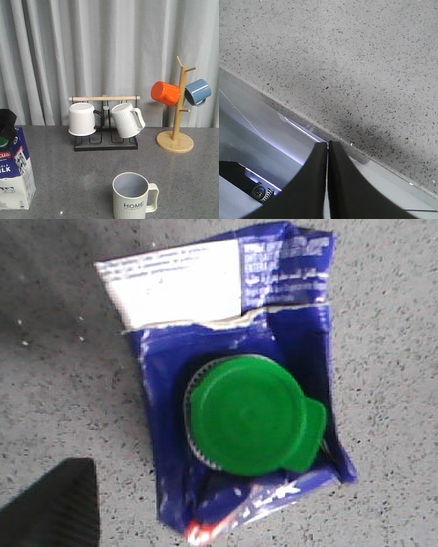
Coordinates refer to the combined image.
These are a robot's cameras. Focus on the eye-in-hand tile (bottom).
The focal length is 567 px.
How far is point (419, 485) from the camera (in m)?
0.347
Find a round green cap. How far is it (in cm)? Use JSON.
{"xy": [252, 414], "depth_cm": 15.6}
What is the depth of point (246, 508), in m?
0.168
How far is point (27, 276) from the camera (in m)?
0.361
